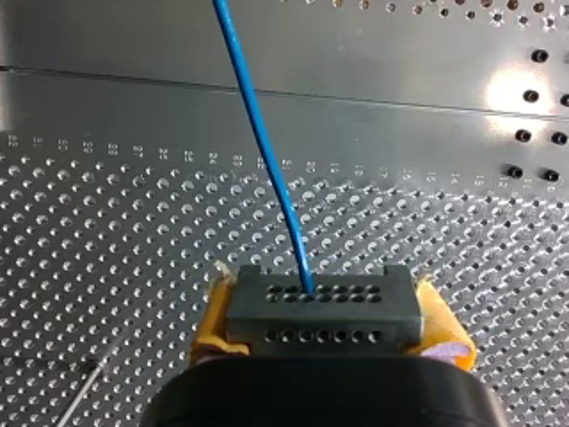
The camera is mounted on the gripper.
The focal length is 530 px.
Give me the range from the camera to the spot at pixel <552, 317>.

46.7 centimetres

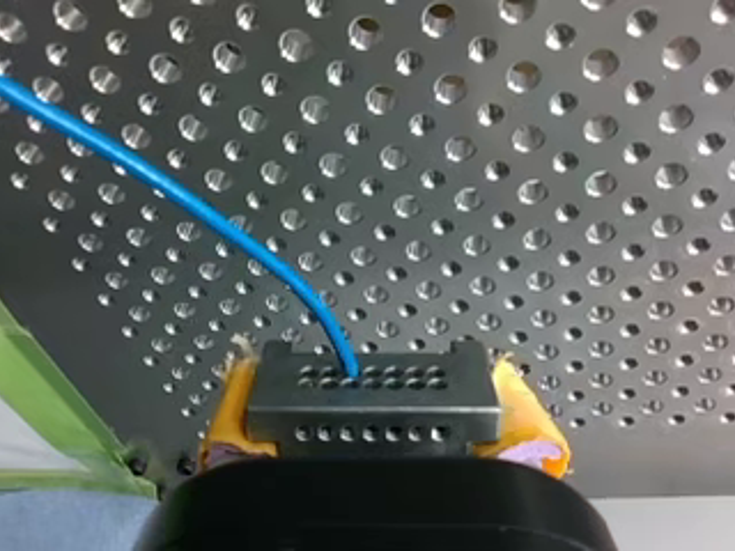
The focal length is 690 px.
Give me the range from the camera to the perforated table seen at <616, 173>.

21.3 centimetres

